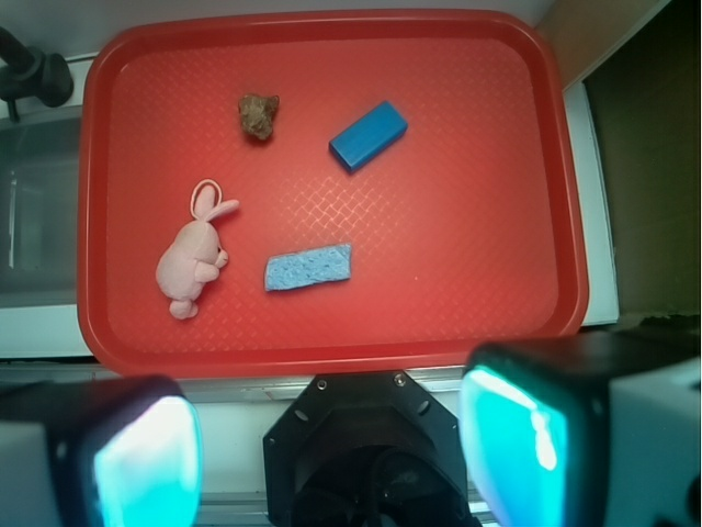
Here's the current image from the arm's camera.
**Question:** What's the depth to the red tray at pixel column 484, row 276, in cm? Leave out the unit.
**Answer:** 29.3

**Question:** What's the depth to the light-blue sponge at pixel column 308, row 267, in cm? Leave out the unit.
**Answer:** 27.0

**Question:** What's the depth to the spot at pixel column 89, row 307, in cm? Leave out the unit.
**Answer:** 27.1

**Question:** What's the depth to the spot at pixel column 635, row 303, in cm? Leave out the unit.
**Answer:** 28.6

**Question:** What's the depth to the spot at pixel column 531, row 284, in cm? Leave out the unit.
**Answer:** 29.3

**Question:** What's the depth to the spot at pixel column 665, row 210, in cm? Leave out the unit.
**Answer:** 25.3

